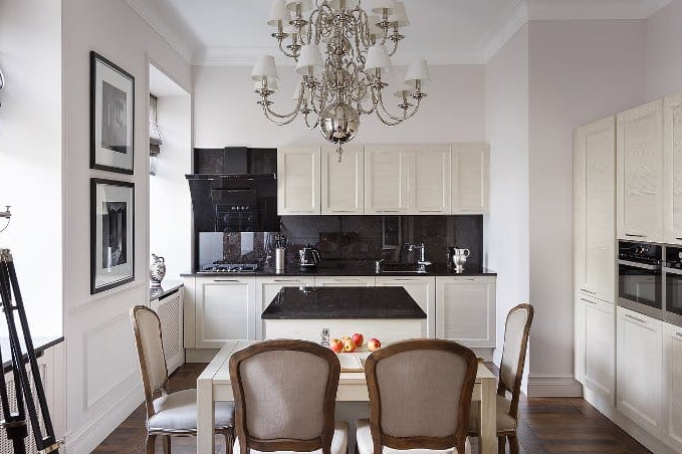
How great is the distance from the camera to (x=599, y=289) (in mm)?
4018

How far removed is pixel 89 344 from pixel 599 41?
4.19m

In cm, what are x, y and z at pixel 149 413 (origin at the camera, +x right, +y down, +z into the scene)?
(-95, 92, 282)

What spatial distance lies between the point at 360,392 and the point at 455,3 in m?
3.27

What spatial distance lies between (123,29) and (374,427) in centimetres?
318

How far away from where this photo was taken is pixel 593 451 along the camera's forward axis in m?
3.43

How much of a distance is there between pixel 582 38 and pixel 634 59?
42cm

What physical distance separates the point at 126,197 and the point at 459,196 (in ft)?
10.3

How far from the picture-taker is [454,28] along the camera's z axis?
16.7 ft

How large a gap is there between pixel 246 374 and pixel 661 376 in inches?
95.7

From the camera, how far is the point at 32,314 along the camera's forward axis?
3011 millimetres

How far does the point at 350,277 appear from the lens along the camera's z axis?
211 inches

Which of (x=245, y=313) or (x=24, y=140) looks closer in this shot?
(x=24, y=140)

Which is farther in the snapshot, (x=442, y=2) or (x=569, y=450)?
(x=442, y=2)

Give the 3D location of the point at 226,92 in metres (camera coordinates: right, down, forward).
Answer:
(-1.16, -1.36, 5.78)

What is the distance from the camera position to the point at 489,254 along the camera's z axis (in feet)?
18.8

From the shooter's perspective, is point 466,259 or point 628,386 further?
point 466,259

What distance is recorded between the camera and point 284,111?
580cm

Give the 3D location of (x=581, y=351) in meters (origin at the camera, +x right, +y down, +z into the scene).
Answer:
(1.81, 0.93, 4.32)

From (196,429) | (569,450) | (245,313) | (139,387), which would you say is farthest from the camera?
(245,313)

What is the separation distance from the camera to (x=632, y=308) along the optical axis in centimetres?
359

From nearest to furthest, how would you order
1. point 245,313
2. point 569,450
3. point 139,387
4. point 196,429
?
point 196,429 < point 569,450 < point 139,387 < point 245,313

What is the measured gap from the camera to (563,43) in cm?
440
